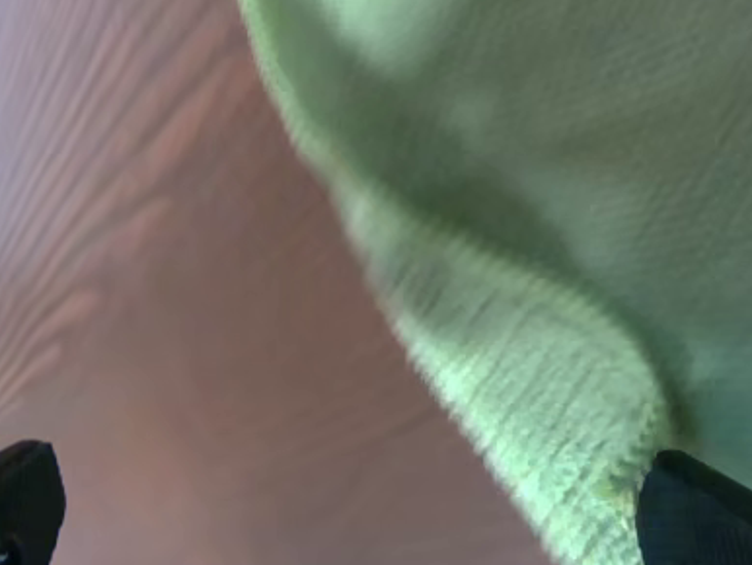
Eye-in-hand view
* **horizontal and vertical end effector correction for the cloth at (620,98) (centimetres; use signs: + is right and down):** [4.6, -5.0]
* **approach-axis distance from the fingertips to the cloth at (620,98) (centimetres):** 3.5
